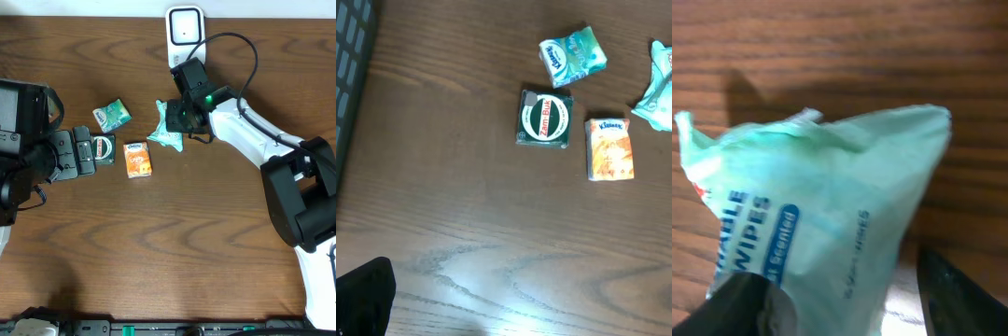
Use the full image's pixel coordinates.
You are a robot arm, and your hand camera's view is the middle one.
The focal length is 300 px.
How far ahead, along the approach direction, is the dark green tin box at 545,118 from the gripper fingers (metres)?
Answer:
That'd be 0.280 m.
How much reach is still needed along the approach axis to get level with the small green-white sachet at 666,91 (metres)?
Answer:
Roughly 0.316 m.
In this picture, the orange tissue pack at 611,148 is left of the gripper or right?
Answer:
Right, that's it.
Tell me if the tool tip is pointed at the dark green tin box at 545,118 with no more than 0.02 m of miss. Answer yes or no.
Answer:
No
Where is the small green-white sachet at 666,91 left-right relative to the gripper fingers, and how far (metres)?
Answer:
About 0.163 m to the right, I think.
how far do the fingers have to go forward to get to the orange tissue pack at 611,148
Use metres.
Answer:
The orange tissue pack at 611,148 is 0.260 m ahead.
